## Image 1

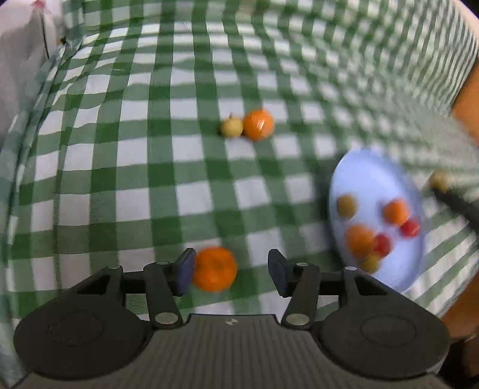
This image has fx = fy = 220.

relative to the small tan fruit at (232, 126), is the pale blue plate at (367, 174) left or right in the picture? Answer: right
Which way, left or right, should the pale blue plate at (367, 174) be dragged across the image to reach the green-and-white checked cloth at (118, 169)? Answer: left
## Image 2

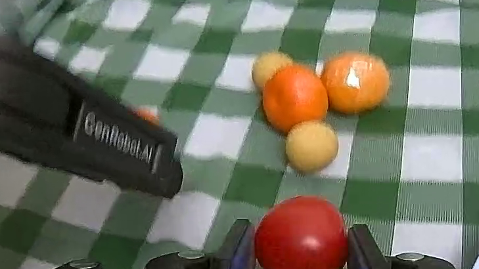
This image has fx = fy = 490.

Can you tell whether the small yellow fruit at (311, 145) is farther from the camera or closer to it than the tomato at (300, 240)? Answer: farther
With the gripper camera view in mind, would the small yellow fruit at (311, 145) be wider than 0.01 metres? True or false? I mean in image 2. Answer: true
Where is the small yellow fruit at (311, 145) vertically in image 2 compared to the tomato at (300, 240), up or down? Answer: up
